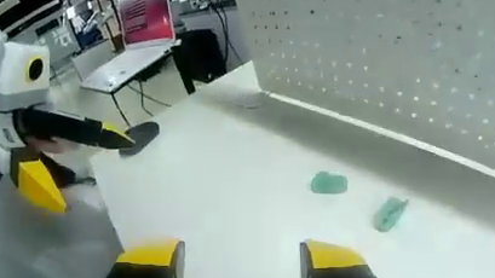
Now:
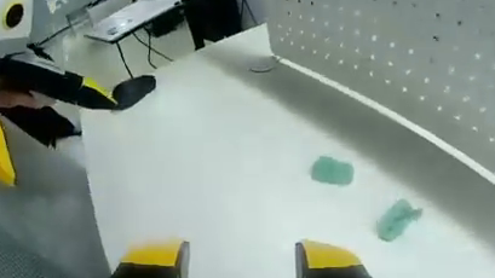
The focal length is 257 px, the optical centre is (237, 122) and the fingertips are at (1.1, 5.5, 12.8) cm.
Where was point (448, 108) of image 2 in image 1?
[421, 113]
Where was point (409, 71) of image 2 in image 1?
[383, 89]
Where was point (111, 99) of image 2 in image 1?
[130, 140]
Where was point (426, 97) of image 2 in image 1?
[401, 108]
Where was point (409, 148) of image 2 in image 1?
[394, 154]
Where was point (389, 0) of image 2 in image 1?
[358, 29]
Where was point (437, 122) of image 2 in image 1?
[414, 127]
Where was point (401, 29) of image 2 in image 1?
[371, 54]
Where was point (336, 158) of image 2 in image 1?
[330, 172]
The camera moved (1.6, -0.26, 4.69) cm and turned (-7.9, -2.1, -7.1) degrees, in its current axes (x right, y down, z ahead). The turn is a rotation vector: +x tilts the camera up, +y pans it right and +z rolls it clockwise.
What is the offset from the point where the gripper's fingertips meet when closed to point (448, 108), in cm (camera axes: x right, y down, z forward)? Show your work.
Same point in image 1: (421, 113)
Lens distortion: too large to triangulate
Depth ≈ 21.5 cm
Right of the camera ≈ 23.5 cm
Down from the camera ≈ -1.6 cm
Offset = (right, down, depth) − fingertips = (23.5, -1.6, 21.5) − (1.1, 5.5, 12.8) = (22.4, -7.1, 8.7) cm
Would the fingertips close on that exact spot? no
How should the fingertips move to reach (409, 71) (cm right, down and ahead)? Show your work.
Same point in image 1: (383, 89)
Lens distortion: too large to triangulate
Depth ≈ 24.7 cm
Right of the camera ≈ 20.0 cm
Down from the camera ≈ -6.0 cm
Offset = (right, down, depth) − fingertips = (20.0, -6.0, 24.7) − (1.1, 5.5, 12.8) = (18.9, -11.5, 11.9) cm
Would the fingertips close on that exact spot? no
